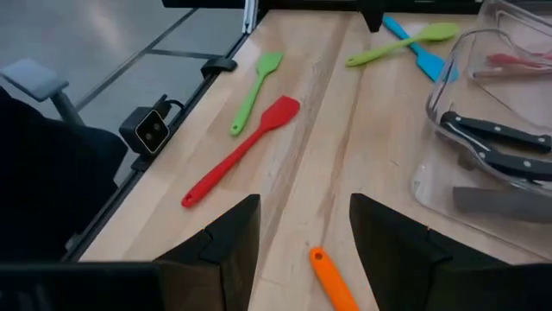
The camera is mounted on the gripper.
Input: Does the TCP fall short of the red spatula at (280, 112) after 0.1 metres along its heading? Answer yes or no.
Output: yes
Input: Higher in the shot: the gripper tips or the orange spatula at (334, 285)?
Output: The gripper tips are higher in the shot.
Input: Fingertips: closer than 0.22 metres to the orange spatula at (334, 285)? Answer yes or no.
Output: yes
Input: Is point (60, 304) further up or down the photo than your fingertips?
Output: In the photo, point (60, 304) appears further down.
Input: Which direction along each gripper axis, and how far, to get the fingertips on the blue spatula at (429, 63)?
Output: About 0.220 metres right, 0.040 metres up and 0.345 metres forward.
